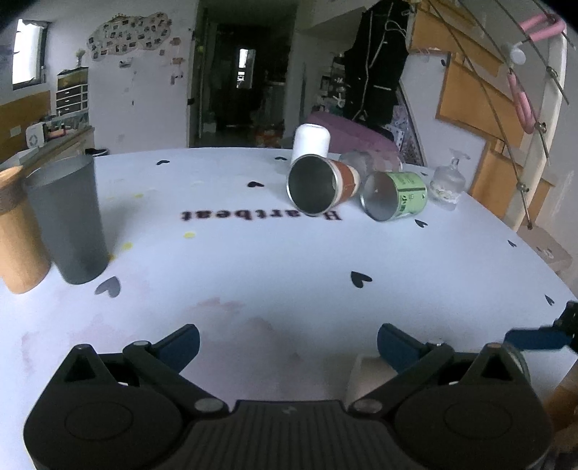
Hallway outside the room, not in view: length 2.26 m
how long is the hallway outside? 2.26 m
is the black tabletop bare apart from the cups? The tabletop is white, with dark marks
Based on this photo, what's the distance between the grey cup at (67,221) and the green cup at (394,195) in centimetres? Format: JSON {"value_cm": 37.4}
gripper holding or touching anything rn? A cup lies on its side by the fingers, but it's not clear whether they're touching it.
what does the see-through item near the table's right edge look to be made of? Clear glass or plastic
